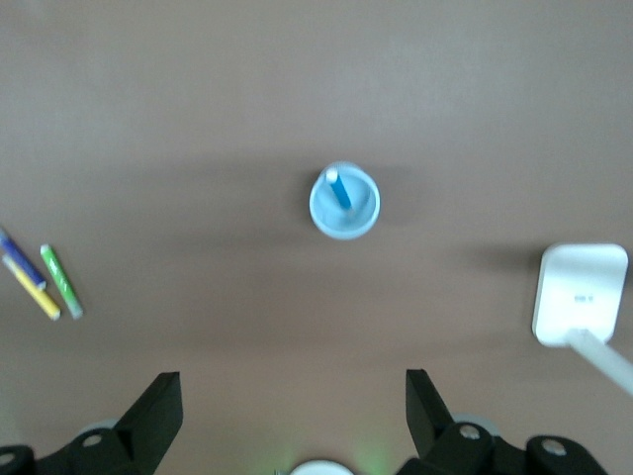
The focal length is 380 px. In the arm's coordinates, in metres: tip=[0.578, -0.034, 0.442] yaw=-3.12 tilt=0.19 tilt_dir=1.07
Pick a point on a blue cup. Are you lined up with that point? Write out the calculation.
Blue cup: pixel (339, 223)
Spot straight below the gripper: (335, 199)
Gap right in the image ≈ 0.008 m
Gap up in the image ≈ -0.027 m
Image right, in the arm's axes = (cos(yaw), sin(yaw)) = (cos(-3.12), sin(-3.12)) = (-1.000, -0.022)
Image up, in the arm's axes = (-sin(yaw), cos(yaw)) = (0.022, -1.000)
Move = gap right · image right + gap up · image up = 0.008 · (-1.000, -0.022) + (-0.027) · (0.022, -1.000) = (-0.009, 0.027) m
Target = tip + move = (0.578, -0.034) + (-0.009, 0.027) = (0.569, -0.007) m
Length of the move = √((-0.009)² + 0.027²) = 0.028 m
Lined up (within 0.02 m)? 0.028 ≥ 0.02, so no
